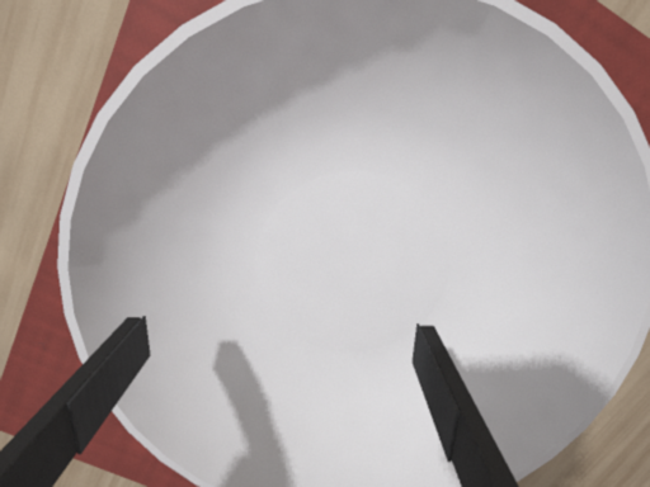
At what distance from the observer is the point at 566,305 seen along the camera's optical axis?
0.142 meters

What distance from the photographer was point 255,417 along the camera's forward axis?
163 mm

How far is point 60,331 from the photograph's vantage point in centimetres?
17.1

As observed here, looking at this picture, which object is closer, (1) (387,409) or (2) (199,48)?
(2) (199,48)

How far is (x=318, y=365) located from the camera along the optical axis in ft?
0.564

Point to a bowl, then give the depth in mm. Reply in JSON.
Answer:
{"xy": [359, 232], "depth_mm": 153}

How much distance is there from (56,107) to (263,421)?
0.146 m

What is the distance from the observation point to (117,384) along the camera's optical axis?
100mm

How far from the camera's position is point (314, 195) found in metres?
0.148

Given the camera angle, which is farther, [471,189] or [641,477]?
[641,477]

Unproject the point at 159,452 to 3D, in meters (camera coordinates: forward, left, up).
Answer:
(0.140, 0.060, -0.075)

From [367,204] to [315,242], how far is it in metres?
0.025

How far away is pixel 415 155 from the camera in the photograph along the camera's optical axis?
0.143 metres

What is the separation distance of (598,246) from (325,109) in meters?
0.102

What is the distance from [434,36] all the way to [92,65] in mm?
118

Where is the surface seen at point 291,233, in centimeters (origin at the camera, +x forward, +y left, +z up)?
(15.3, 1.3, 0.4)

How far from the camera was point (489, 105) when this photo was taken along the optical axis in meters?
0.123
